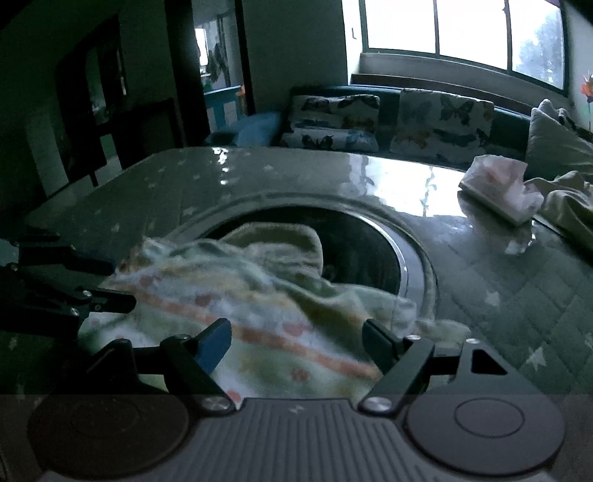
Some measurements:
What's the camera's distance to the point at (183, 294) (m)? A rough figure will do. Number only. 0.21
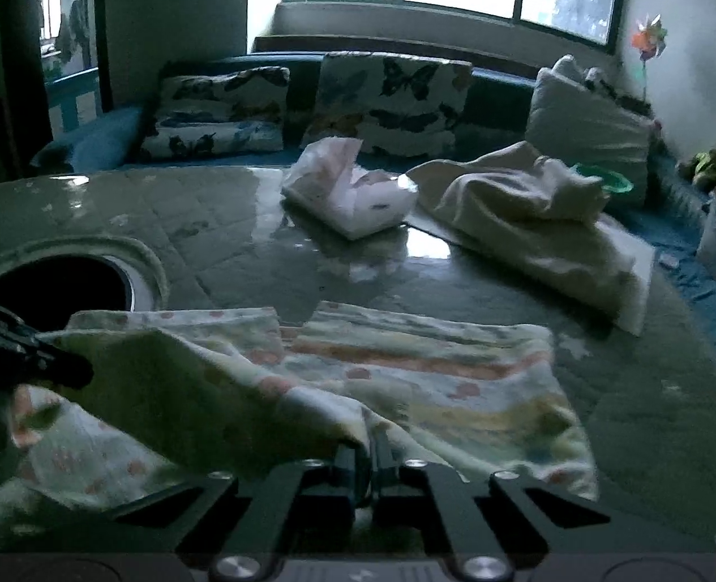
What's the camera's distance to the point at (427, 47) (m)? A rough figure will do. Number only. 1.84
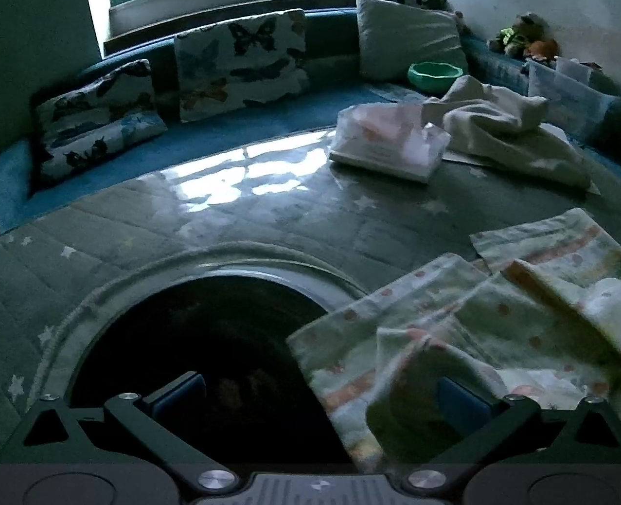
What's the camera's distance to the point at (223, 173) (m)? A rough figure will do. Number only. 0.42
